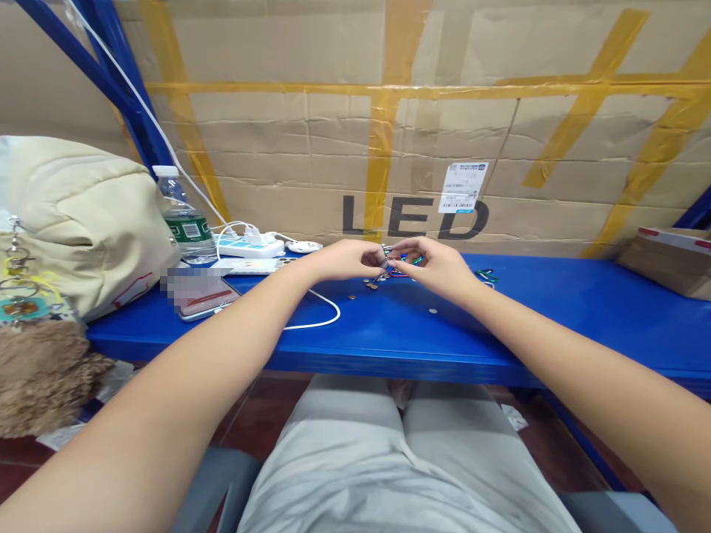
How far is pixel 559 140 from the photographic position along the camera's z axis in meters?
0.422

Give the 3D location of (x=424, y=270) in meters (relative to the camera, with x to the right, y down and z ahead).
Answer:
(0.086, 0.007, 0.290)

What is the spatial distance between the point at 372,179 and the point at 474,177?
0.682 feet

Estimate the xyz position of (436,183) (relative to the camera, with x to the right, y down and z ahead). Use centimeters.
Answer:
(17.0, -23.0, 49.2)

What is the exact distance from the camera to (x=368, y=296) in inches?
14.18

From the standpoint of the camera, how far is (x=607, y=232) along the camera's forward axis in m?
0.536

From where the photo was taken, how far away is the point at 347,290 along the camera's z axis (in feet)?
1.233

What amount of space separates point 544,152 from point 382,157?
0.986ft

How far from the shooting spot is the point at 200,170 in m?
0.497

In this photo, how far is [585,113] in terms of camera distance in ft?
1.293

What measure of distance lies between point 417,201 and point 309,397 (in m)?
0.570

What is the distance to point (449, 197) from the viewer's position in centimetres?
50.8

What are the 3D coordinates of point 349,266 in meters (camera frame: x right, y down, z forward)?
(-0.007, 0.000, 0.299)

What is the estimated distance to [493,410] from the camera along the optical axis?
0.434 meters

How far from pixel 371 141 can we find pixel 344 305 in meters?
0.411

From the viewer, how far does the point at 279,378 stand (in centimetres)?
91.3

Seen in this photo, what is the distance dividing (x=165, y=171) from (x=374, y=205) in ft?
1.264

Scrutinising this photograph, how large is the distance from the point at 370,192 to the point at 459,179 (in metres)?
0.185
